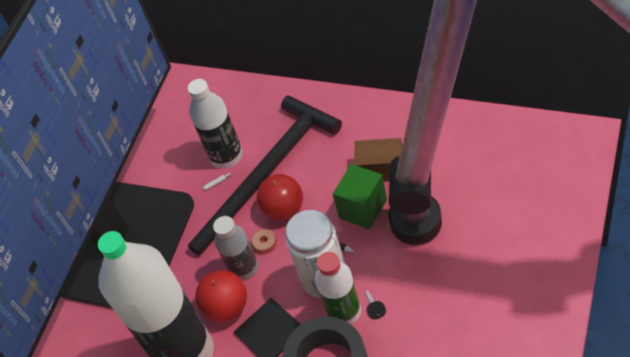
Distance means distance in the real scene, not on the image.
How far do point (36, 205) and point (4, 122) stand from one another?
5.43 inches

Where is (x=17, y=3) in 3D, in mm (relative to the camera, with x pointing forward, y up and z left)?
(1996, 379, 645)

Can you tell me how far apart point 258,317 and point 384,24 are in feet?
2.081

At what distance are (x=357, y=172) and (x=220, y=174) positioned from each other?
0.258 m

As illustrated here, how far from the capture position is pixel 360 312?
133.3 cm

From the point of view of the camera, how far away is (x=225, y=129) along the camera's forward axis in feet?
4.792

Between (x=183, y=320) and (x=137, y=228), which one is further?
(x=137, y=228)

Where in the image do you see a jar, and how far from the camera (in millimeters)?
[310,245], 1245 millimeters

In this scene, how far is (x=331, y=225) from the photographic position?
1264mm

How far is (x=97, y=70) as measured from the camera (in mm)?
1311

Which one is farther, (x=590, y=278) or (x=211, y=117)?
(x=211, y=117)

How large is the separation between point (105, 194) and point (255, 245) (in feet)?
0.785

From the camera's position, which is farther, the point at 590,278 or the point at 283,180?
the point at 283,180

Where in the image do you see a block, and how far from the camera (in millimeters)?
(377,155), 1430 millimeters

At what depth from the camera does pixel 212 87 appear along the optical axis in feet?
5.380

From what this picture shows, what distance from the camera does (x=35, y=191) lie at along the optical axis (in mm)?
1207

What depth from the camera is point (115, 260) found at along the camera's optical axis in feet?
3.620

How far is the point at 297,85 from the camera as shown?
5.275 feet

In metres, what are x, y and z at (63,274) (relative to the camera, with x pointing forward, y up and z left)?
(1.299, -0.135, 0.355)
